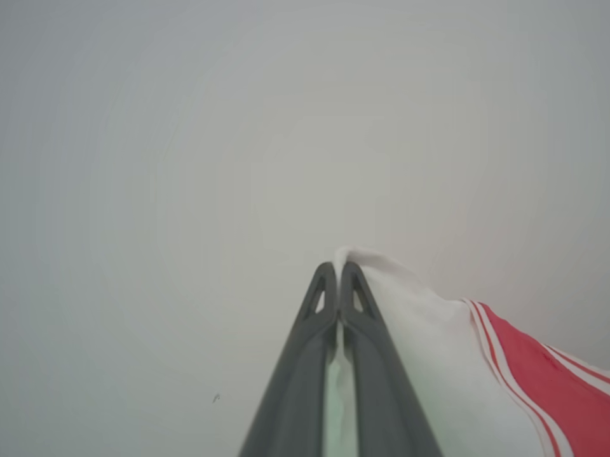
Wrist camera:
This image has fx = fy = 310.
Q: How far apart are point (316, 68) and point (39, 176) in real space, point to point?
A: 33.5 centimetres or so.
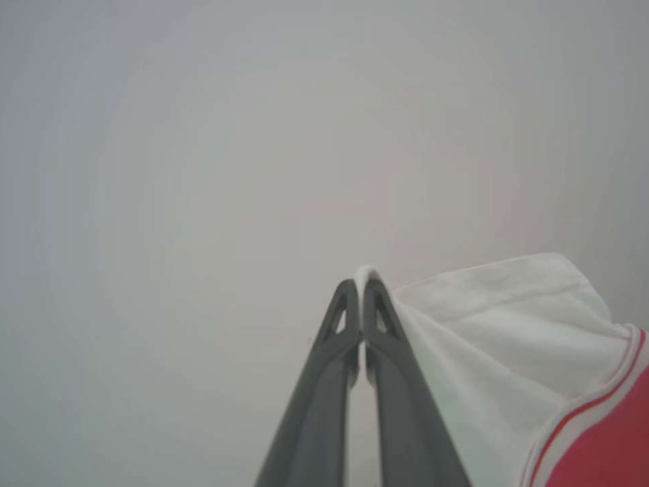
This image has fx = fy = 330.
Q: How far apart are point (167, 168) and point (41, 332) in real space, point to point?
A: 23.7 centimetres or so.
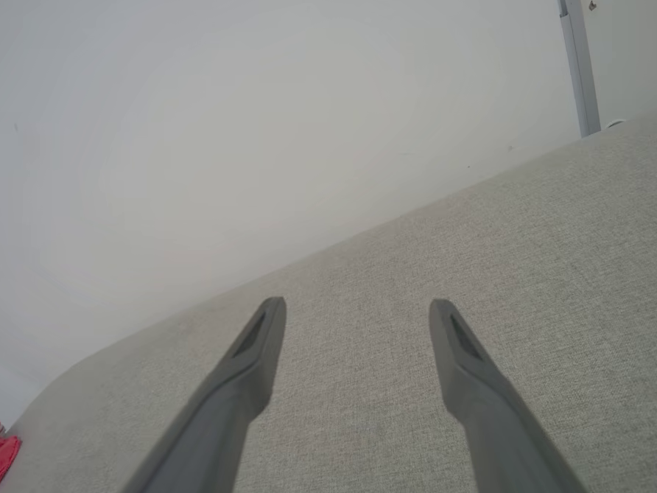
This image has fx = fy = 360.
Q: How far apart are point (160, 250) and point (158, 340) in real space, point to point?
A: 23.6 centimetres or so.
